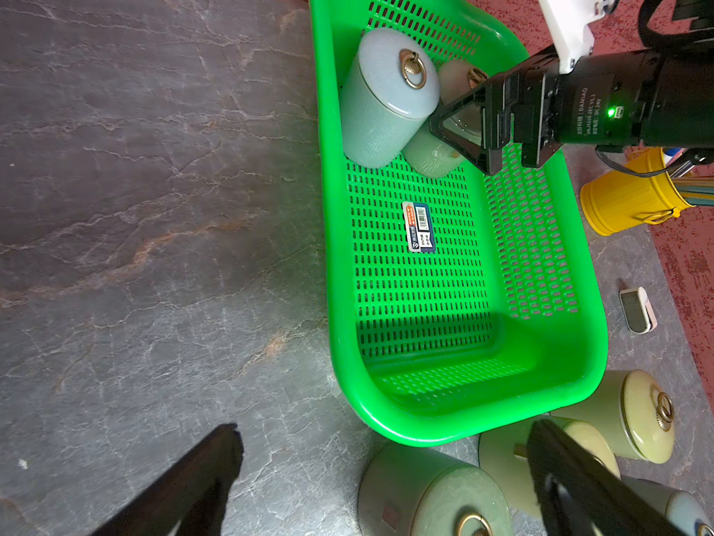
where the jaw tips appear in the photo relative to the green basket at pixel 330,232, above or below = Below.
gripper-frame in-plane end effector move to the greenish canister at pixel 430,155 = Right: 2 in, up: 2 in.
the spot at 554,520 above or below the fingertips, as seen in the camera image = Below.
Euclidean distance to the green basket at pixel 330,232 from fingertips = 4 in.
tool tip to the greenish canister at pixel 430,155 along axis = 11 in.
